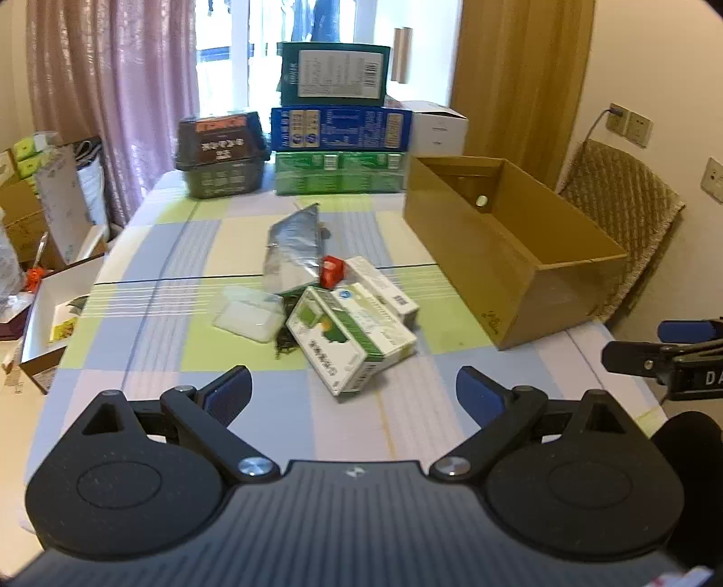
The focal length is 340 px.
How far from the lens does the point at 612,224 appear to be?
74.4 centimetres

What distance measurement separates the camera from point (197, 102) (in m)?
1.269

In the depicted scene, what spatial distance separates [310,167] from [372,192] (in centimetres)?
14.6

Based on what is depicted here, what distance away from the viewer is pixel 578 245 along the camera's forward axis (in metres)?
0.457

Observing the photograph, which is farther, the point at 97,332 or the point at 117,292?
the point at 117,292

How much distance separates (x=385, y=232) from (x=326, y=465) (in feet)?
1.795

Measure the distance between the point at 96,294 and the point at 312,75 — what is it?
52.5 cm

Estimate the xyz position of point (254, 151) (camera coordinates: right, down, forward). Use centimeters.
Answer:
(-20.1, -27.3, 60.9)

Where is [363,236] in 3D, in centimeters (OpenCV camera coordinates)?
(1.2, -8.9, 57.2)

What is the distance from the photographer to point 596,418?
73mm

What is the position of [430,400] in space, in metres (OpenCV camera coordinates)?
(0.079, 0.118, 0.337)

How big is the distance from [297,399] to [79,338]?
0.325 m

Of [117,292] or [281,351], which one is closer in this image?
[281,351]

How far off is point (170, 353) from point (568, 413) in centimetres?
39.7

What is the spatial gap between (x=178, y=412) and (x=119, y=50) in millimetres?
1748

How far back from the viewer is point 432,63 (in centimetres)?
81.4

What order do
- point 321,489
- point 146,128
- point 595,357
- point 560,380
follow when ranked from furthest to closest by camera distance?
point 146,128 > point 595,357 > point 560,380 > point 321,489

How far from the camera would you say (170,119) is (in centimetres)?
129.0

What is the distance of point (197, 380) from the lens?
33.0 centimetres

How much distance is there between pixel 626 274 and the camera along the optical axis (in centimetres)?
69.5

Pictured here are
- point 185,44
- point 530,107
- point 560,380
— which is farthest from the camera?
point 185,44

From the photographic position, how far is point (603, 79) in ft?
2.251

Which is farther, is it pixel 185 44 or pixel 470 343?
pixel 185 44
